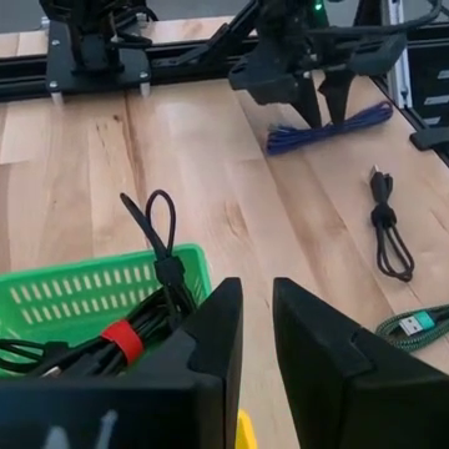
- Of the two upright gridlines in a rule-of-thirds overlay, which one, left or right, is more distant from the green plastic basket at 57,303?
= right
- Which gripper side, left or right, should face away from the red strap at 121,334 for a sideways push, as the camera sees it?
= right
